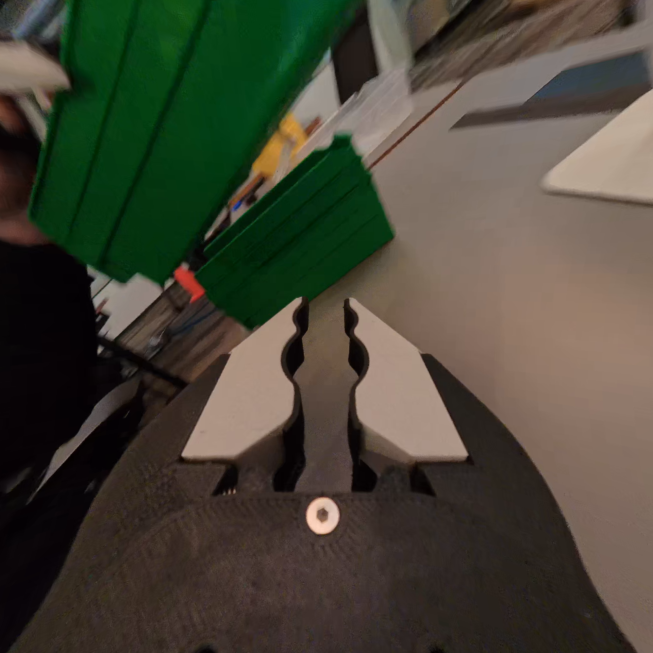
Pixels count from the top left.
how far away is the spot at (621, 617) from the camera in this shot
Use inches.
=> 4.9 in
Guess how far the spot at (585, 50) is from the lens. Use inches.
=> 16.6 in
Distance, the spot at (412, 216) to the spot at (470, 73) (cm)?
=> 326.6 cm
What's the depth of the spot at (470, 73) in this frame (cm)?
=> 255.2 cm
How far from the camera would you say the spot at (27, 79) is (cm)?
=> 15.5 cm
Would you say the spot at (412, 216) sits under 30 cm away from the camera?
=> no
